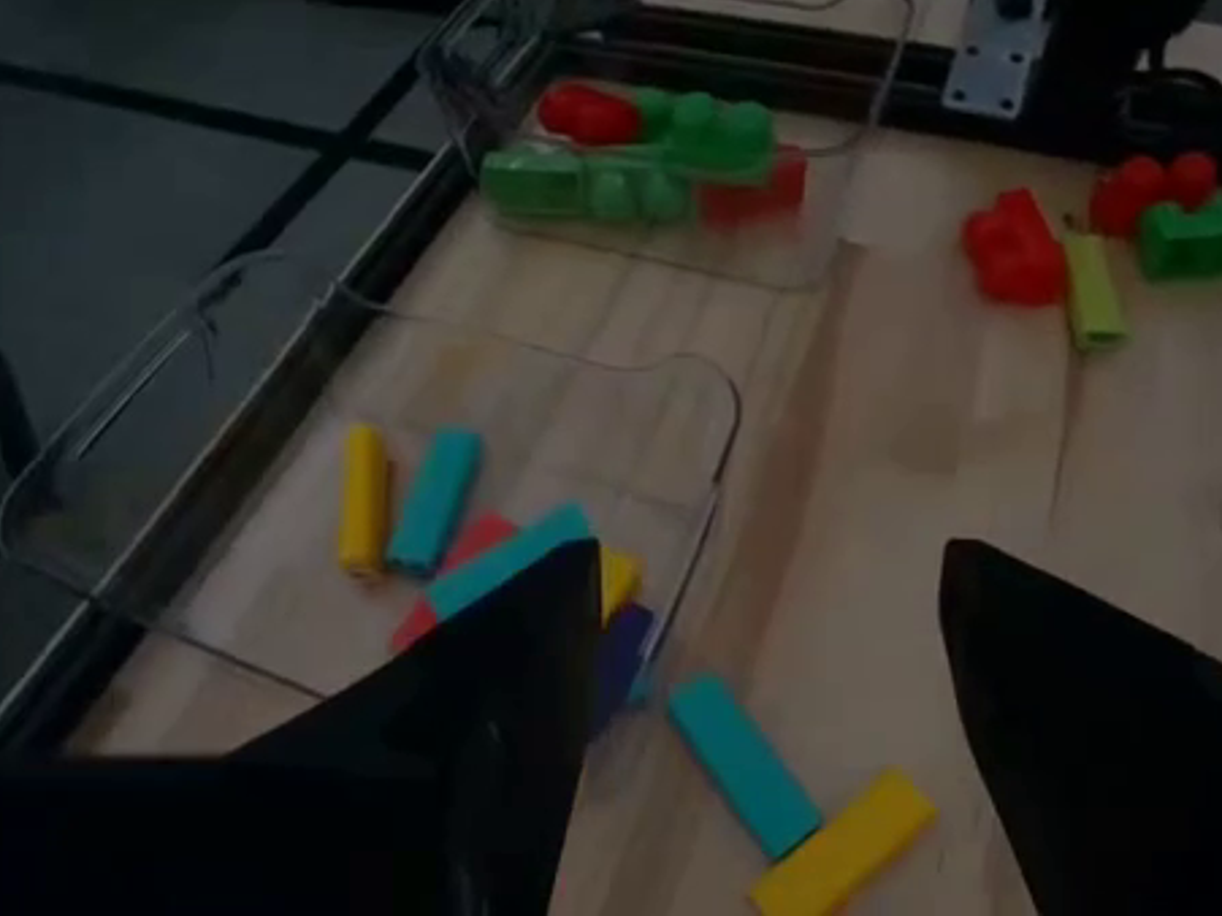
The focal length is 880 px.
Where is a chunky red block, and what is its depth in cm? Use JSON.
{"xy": [1017, 275], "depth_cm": 48.5}
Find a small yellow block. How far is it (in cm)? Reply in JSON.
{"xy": [621, 573], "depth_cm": 39.1}
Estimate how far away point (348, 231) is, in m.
1.833
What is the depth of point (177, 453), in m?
0.425
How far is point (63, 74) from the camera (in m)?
2.248
